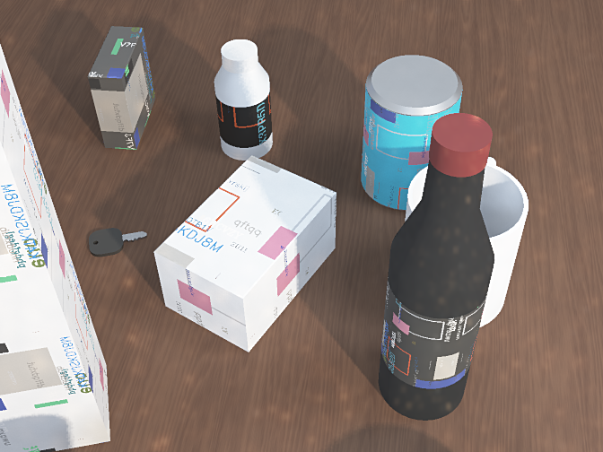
**So is the point at (216,173) further from the camera than 70 inches, would you say? Return a boolean.**
false

**Can you tell how far the bottle at (243,101) is from the camera? Use a full sentence.**
The range from the camera to the bottle at (243,101) is 28 inches.

**From where the camera stands, is the point at (263,247) or the point at (241,108) closer? Use a full sentence.**
In this photo, of the point at (263,247) and the point at (241,108), the one closer to the camera is the point at (263,247).

**Is the box at (122,87) nearer than 63 inches to the camera or not? Return a boolean.**
true

**How far back from the lens is the point at (292,297)? Tell me briefly.**
The camera depth at the point at (292,297) is 25 inches.

**how far away is the point at (187,328) from the camera in this shot
Use a full sentence.**
The z-distance from the camera to the point at (187,328) is 25 inches.

**the point at (415,409) further from lens than the point at (37,50)
Return a boolean.**
false

**I'm wondering how far the box at (122,87) is from the bottle at (243,101). Use a full sentence.**
The box at (122,87) lies at a distance from the bottle at (243,101) of about 4 inches.

